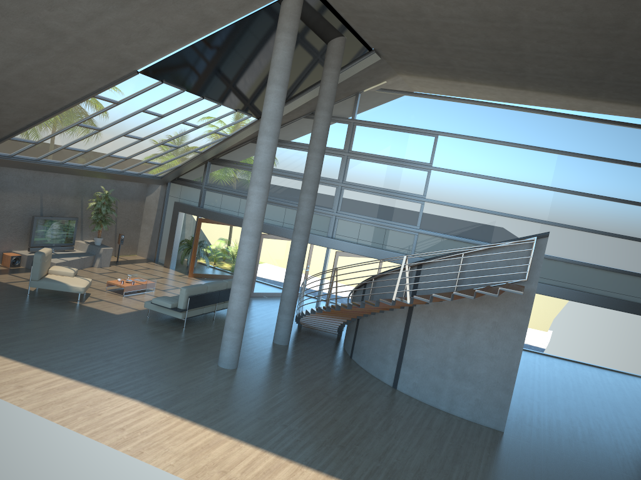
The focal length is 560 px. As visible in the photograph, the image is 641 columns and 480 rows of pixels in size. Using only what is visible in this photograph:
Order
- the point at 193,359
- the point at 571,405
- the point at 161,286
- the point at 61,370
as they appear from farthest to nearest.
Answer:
the point at 161,286
the point at 571,405
the point at 193,359
the point at 61,370

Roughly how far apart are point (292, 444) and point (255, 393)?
5.84 feet

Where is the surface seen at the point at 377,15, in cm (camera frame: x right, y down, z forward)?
(110, -435, 1077)

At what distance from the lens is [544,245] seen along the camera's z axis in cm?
954

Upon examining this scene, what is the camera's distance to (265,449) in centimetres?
761

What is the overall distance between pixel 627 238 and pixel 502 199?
3.24m

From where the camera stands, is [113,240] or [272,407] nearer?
[272,407]

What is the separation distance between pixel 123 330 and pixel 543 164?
1114 centimetres

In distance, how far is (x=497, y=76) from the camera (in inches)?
534

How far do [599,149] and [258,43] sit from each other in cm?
918

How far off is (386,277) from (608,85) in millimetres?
6759

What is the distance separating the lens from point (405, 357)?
35.8 feet

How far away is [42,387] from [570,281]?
1252cm

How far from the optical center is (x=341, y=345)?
13.4 m

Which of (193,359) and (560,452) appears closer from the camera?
(560,452)

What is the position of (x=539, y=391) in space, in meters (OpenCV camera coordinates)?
(5.02, 3.48, 12.74)

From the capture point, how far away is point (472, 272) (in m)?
10.1

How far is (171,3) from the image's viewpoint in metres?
9.10

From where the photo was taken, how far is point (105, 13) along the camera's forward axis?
887cm

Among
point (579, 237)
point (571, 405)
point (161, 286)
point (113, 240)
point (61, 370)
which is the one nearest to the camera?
point (61, 370)

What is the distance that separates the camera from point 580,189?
14468 millimetres

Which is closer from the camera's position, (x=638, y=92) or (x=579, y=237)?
(x=638, y=92)

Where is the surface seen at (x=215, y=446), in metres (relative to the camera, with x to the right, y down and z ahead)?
(-1.40, 2.77, 7.42)
